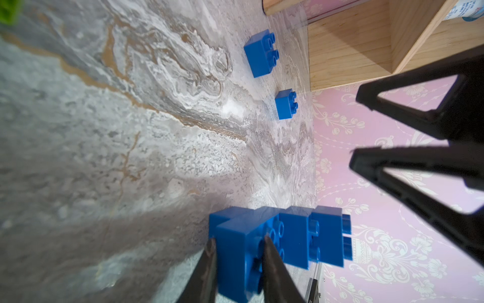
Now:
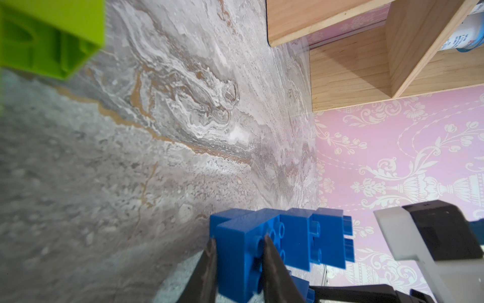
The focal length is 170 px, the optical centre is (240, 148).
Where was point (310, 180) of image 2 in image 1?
[307, 160]
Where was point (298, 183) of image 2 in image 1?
[295, 162]
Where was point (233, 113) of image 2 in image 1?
[225, 85]
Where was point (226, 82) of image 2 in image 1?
[217, 50]
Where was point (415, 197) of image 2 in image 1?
[410, 176]
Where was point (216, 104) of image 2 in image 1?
[206, 73]
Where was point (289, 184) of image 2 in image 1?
[286, 163]
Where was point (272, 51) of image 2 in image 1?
[268, 20]
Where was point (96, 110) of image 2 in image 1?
[58, 67]
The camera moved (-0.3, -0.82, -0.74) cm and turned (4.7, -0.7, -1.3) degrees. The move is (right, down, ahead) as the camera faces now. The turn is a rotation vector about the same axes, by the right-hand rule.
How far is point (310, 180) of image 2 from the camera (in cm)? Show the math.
In image 1: (307, 160)
Lens distortion: small
Corrected for the turn = (307, 160) rotated by (-4.7, 0.7, 1.3) degrees = (310, 176)
Parallax in y = 176 − 180 = -4 px, too small to triangulate
Depth by eye ≈ 45.5 cm
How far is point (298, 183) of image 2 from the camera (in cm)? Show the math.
In image 1: (295, 162)
Lens distortion: small
Corrected for the turn = (295, 162) rotated by (-4.7, 0.7, 1.3) degrees = (297, 178)
Parallax in y = 178 − 183 = -5 px, too small to triangulate
Depth by eye ≈ 34.3 cm
